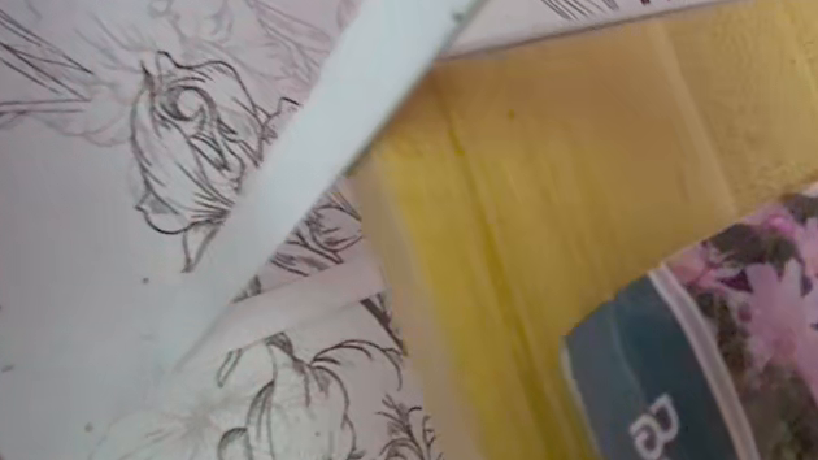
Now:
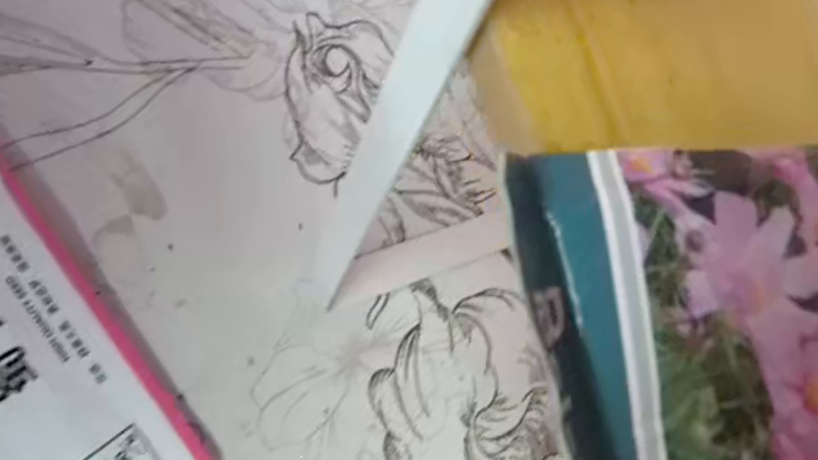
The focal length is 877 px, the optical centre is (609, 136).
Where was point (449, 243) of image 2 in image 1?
[307, 294]
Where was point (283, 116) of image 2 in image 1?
[128, 162]
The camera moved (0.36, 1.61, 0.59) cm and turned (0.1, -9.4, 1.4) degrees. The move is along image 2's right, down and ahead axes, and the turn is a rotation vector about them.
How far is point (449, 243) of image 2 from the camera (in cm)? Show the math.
Match in image 1: (307, 294)
Lens distortion: small, but non-square pixels can throw off triangulation
Depth ≈ 27.2 cm
